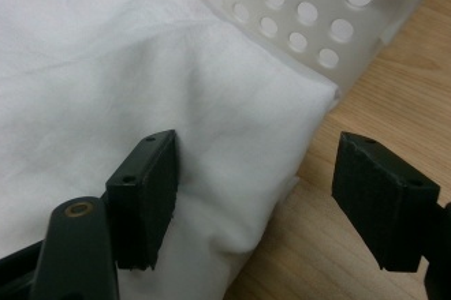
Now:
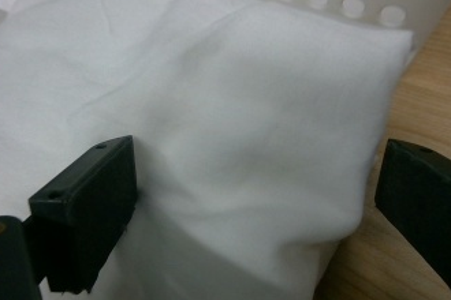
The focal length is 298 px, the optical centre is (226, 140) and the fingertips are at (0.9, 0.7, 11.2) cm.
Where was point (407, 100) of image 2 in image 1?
[331, 134]
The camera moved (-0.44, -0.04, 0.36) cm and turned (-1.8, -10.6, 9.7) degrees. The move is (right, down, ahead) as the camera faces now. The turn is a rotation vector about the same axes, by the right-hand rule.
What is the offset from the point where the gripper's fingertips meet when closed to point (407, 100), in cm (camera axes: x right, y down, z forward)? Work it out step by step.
In image 1: (331, 134)
Lens distortion: small, but the shift is too small to rely on once the turn is undone
Depth: about 13.5 cm
Right of the camera = (x - centre x) * depth / focal length = (407 - 226) * 13.5 / 298 = 8.2 cm
Down from the camera = (y - centre y) * depth / focal length = (100 - 140) * 13.5 / 298 = -1.8 cm
Offset = (right, down, depth) - fingertips = (8.2, -1.8, 13.5) - (0.9, 0.7, 11.2) = (7.3, -2.5, 2.3) cm
Would the fingertips close on that exact spot? no
